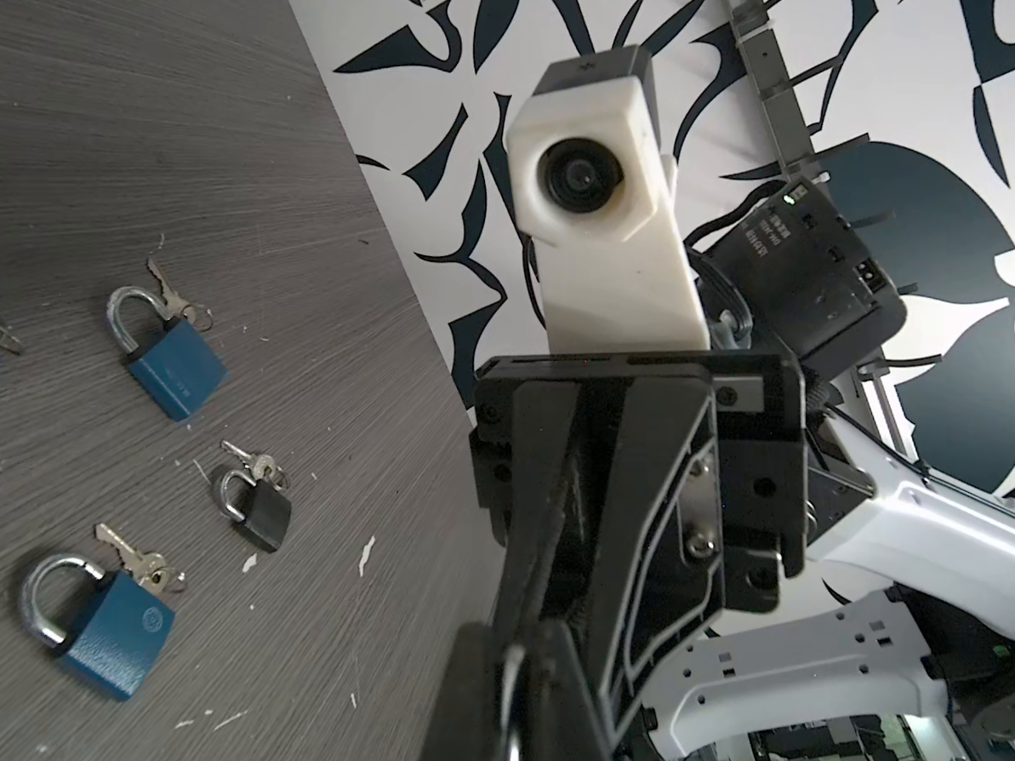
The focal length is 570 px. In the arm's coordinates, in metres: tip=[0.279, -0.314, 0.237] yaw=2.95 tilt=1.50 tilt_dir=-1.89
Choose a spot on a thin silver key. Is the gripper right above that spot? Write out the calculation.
Thin silver key: pixel (506, 695)
Going straight down, the gripper lands at: (474, 672)
Error right in the image ~ -0.012 m (as if seen from straight overhead; perspective puts the point's pixel right of the landing spot)
Error up in the image ~ -0.012 m
Image right, in the arm's axes = (cos(yaw), sin(yaw)) = (cos(2.95), sin(2.95)) = (-0.982, 0.190)
Image up, in the arm's axes = (-sin(yaw), cos(yaw)) = (-0.190, -0.982)
Move = error right * image right + error up * image up = -0.012 * (-0.982, 0.190) + (-0.012) * (-0.190, -0.982) = (0.014, 0.010) m
Goal = tip + move = (0.279, -0.314) + (0.014, 0.010) = (0.293, -0.304) m
Distance to move = sqrt(0.014**2 + 0.010**2) = 0.017 m
Lined up (within 0.02 m)? 0.017 < 0.02, so yes
